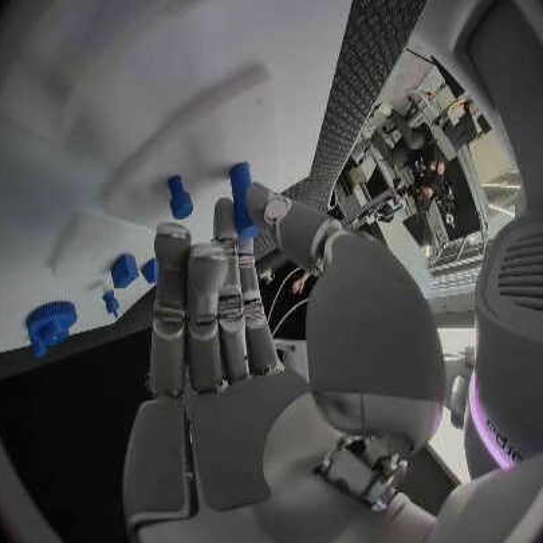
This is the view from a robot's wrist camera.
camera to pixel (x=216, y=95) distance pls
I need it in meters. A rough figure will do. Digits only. 0.07
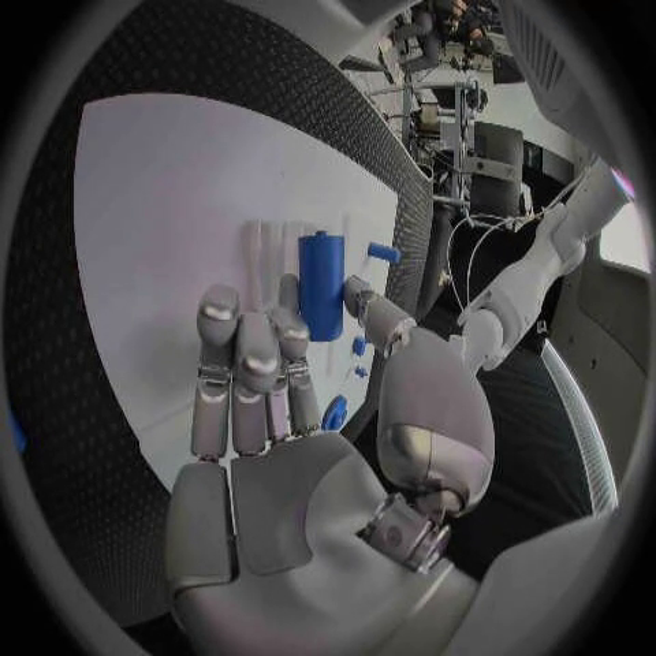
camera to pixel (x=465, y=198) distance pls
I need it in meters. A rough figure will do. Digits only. 0.84
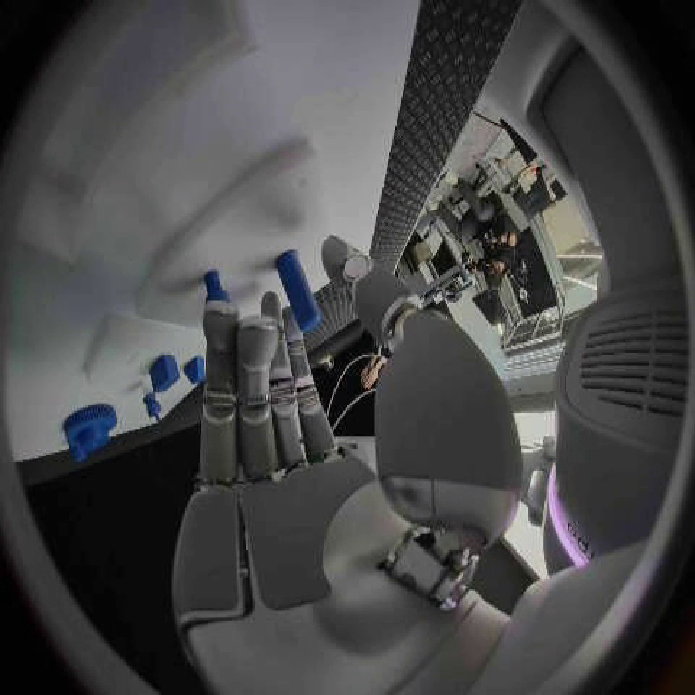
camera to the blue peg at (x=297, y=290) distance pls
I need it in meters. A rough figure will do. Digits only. 0.12
